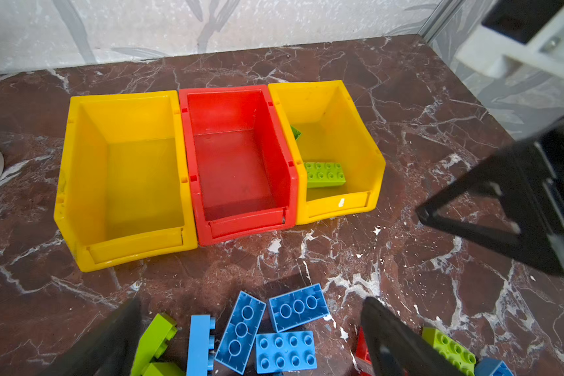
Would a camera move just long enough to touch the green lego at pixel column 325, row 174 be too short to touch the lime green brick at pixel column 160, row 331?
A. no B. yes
A
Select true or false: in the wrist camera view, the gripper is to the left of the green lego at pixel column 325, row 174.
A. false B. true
B
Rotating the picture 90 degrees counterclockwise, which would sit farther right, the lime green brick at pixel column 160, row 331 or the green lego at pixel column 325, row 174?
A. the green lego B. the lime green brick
B
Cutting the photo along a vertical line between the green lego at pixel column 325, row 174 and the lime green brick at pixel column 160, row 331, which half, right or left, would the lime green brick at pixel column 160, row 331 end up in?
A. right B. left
B
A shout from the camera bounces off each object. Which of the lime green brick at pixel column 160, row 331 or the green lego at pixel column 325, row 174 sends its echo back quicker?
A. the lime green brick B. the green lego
A
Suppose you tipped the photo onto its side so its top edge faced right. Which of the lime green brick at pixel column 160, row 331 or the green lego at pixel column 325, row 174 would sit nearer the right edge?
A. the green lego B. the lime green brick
A
